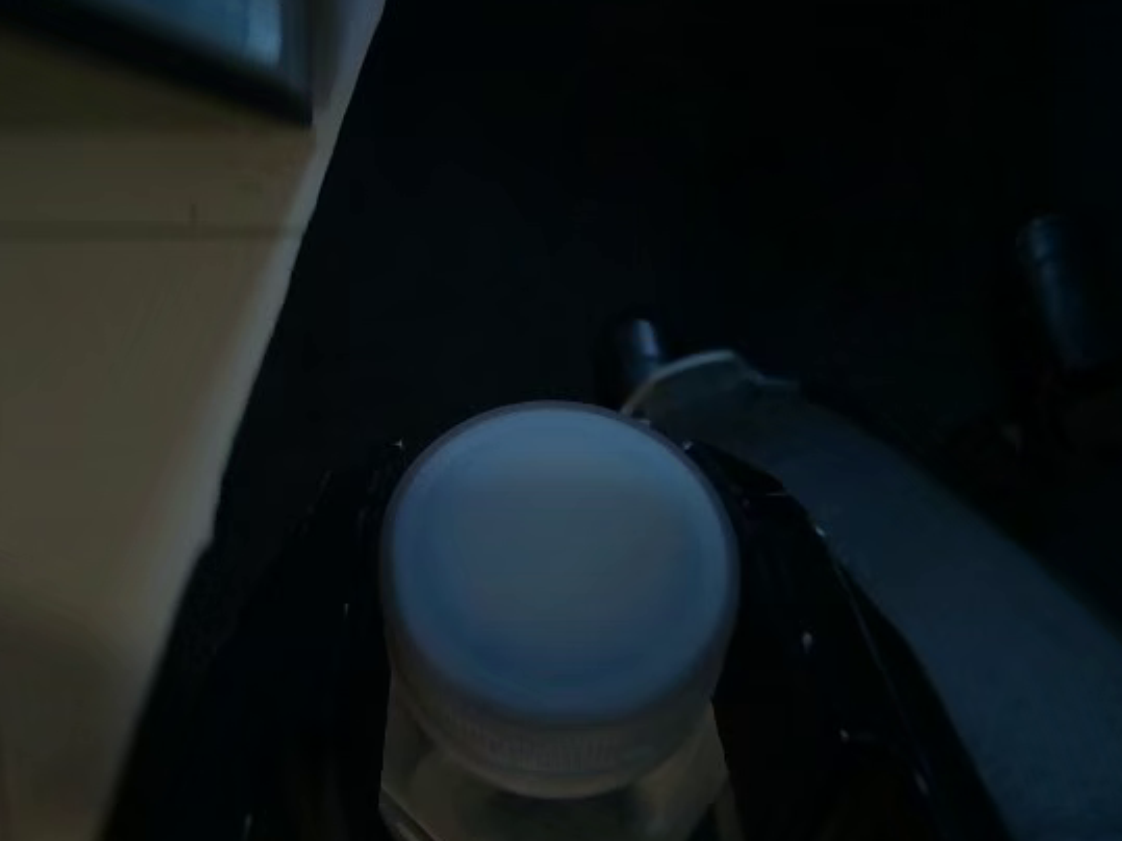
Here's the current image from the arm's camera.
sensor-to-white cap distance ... 7.6 cm
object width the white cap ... 3.2 cm
